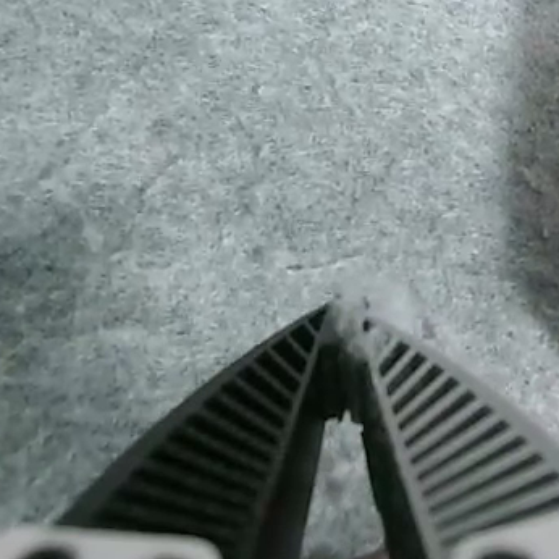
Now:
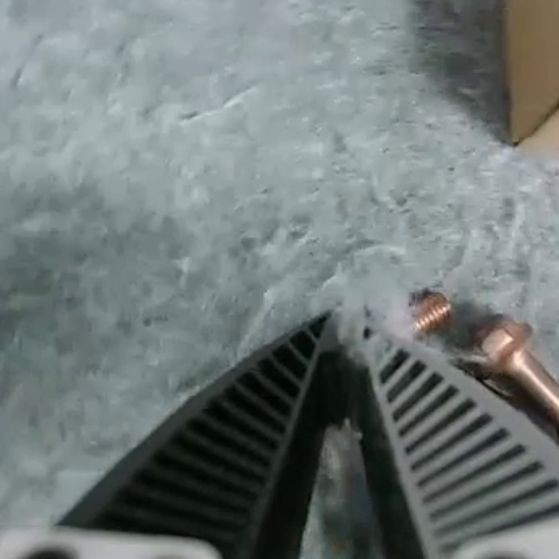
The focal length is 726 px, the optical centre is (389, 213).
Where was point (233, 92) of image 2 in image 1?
[337, 255]
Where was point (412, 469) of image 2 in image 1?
on the gripper
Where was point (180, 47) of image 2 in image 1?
[296, 201]
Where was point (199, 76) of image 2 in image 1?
[309, 232]
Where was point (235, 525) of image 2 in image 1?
on the gripper
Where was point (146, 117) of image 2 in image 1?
[251, 257]
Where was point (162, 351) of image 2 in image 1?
hidden
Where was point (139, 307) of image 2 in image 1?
hidden
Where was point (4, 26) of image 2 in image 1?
[139, 138]
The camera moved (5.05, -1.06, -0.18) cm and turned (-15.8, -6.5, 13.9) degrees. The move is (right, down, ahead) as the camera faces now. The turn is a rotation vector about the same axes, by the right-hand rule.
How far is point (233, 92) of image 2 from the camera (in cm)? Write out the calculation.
Same point in image 1: (337, 255)
Lens distortion: small
Without the rotation = (337, 255) rotated by (15.8, 6.5, -13.9) degrees = (406, 56)
Disparity in x = 406 - 233 = 173 px
Pixels from centre = 406 - 389 = 17 px
Depth = (focal length · move right - pixels from centre · move ahead) / disparity = (726 · 5.05 - 17 · (-0.18)) / 173 = (3666.3 - (-3.06)) / 173 = 3669.36 / 173 = 21.2 cm
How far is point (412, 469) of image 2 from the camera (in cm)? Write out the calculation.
Same point in image 1: it moves with the camera, so can't triangulate
Depth ≈ 9.1 cm
